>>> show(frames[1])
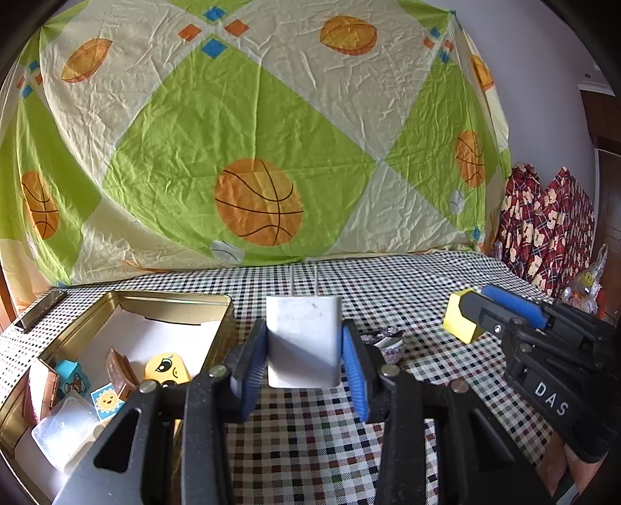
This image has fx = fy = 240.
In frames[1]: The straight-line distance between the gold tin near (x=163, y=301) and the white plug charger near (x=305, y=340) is 23 centimetres.
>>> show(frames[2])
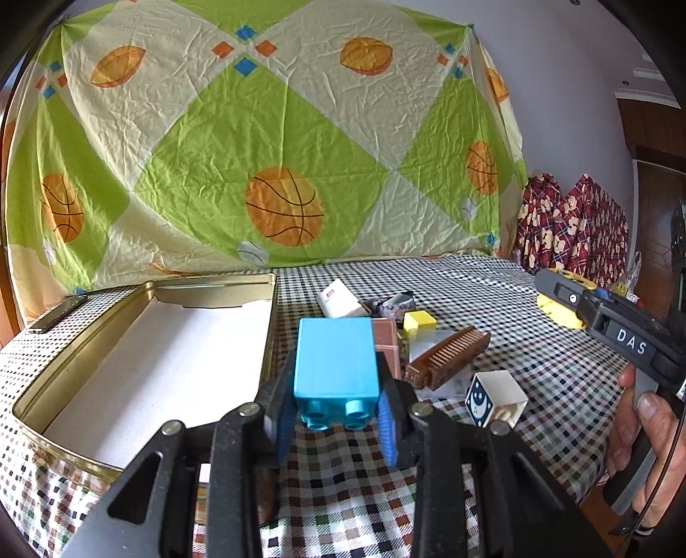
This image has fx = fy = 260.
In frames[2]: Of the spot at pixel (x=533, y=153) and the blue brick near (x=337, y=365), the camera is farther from the spot at pixel (x=533, y=153).
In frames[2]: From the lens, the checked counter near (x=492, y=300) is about 38 centimetres away.
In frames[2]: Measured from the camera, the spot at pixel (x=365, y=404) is 9 centimetres away.
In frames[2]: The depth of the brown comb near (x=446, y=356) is 18 centimetres.
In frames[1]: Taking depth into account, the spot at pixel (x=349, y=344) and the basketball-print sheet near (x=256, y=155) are 36 centimetres apart.
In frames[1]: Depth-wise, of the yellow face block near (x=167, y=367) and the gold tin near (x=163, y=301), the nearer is the yellow face block.
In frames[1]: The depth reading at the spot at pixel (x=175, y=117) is 30 centimetres.
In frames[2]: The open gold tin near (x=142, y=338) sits 24 centimetres from the camera.
